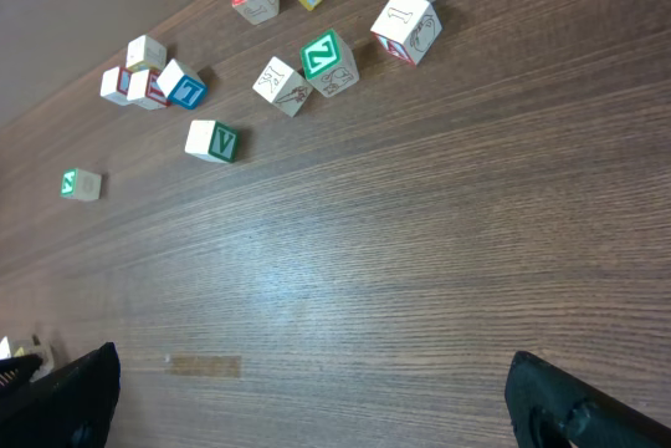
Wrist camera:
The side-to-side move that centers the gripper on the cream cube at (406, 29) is 58mm right.
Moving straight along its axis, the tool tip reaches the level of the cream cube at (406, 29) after 212mm.
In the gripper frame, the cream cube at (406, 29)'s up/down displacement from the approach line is 77mm up.
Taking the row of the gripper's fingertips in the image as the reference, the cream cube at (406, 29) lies above it.
